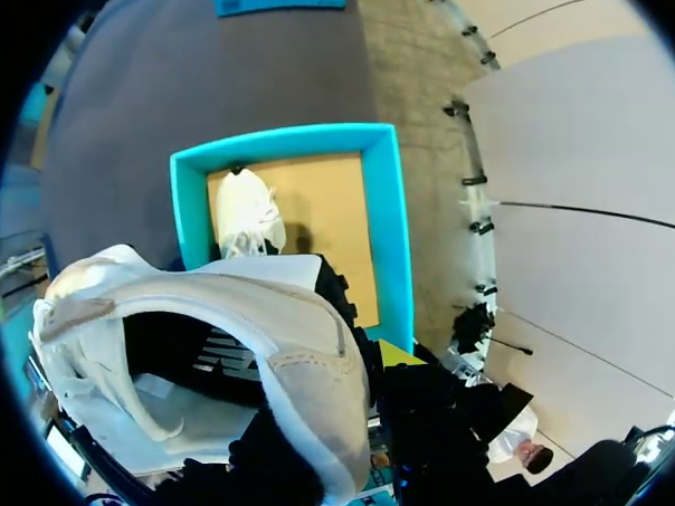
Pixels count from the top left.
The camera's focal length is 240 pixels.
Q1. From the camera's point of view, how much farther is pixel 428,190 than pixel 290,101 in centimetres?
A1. Approximately 94.5 cm

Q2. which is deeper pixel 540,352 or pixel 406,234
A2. Pixel 540,352

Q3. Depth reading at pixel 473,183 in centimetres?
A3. Approximately 129.0 cm

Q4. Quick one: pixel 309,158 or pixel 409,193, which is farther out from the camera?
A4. Pixel 409,193

